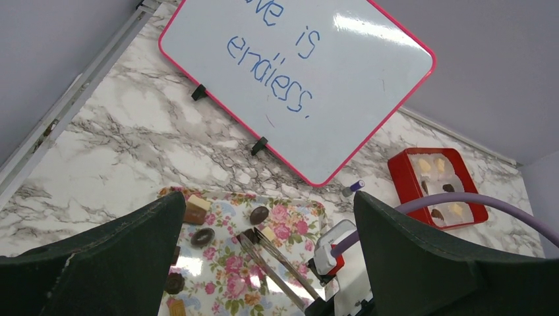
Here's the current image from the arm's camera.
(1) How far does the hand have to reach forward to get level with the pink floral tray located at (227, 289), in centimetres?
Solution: 4.6 centimetres
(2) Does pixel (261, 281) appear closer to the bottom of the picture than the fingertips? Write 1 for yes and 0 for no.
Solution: 1
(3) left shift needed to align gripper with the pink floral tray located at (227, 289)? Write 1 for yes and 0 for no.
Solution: 1
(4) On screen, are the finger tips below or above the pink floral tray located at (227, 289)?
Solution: above
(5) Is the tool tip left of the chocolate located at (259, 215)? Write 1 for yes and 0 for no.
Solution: 0
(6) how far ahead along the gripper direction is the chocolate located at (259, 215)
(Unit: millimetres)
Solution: 155 millimetres
